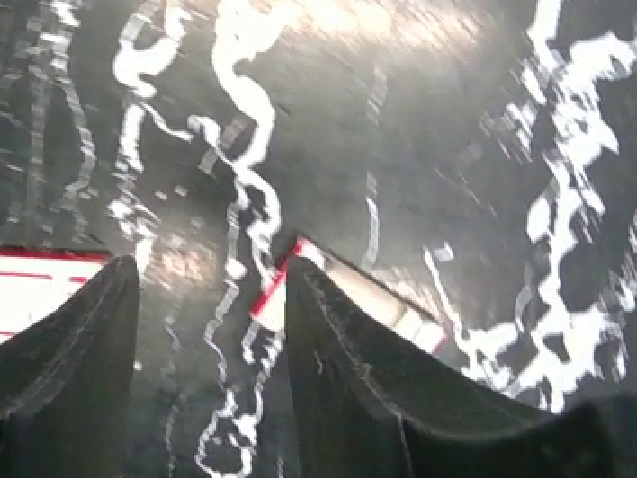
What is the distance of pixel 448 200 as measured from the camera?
29.8 centimetres

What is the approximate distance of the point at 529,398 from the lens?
0.318 meters

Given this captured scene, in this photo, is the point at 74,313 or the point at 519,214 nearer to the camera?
the point at 74,313

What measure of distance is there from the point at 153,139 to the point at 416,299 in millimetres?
127

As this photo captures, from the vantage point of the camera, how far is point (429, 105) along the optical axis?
0.290 m

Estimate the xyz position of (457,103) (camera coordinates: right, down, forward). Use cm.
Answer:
(5.5, -5.5, 29.1)

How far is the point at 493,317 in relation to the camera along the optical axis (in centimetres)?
31.0

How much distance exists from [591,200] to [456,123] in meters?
0.064

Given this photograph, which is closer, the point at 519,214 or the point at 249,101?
the point at 249,101

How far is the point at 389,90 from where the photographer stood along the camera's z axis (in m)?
0.287

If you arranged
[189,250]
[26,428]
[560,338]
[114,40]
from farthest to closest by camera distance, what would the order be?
[560,338] → [189,250] → [114,40] → [26,428]

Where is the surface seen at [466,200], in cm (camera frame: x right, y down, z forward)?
(6.0, -1.6, 29.9)

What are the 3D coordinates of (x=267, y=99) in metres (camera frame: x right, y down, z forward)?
(-0.021, -0.056, 0.283)

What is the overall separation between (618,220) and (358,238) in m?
0.106

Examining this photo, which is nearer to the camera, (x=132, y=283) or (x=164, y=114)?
(x=132, y=283)

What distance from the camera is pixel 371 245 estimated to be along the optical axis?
29.8 cm

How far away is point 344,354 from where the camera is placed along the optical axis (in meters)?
0.095

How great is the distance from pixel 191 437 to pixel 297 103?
0.493ft

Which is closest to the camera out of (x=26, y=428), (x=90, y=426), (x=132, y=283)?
(x=26, y=428)

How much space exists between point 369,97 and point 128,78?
0.098 meters

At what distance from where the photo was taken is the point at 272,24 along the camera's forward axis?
27.7 cm

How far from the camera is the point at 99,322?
0.102m

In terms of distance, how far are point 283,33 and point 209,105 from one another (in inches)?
1.62
